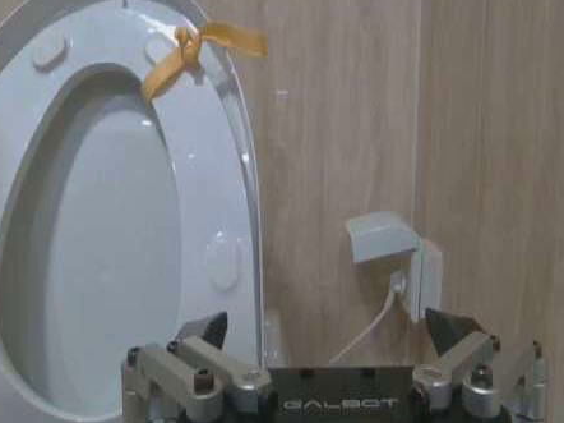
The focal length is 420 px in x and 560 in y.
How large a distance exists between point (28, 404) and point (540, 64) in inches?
24.13

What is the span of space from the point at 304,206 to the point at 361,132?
0.149 m

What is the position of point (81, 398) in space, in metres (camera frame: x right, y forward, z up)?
(-0.232, 0.497, -0.162)

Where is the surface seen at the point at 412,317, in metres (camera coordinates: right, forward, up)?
(0.237, 0.730, -0.143)

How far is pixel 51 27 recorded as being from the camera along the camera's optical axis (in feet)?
1.667

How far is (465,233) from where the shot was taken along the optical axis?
59.6 centimetres

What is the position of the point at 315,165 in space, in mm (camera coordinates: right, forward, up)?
(64, 760, 65)

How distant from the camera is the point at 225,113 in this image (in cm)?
48.5

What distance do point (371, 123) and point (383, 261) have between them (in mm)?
194

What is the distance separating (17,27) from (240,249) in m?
0.351

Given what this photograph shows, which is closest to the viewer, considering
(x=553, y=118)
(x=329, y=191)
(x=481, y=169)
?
(x=553, y=118)

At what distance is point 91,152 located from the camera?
530 millimetres

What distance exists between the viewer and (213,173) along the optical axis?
1.555 feet

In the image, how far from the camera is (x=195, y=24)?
51.4 centimetres

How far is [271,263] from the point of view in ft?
2.523

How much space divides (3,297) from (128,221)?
0.140 m

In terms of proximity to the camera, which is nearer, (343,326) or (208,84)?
(208,84)

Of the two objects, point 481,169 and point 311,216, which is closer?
point 481,169

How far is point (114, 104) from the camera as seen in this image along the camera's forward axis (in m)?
0.530

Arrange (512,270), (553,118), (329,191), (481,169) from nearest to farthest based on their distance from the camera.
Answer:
(553,118) → (512,270) → (481,169) → (329,191)

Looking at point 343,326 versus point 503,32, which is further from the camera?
point 343,326

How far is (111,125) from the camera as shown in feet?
1.745

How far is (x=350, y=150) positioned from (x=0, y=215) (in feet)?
1.733
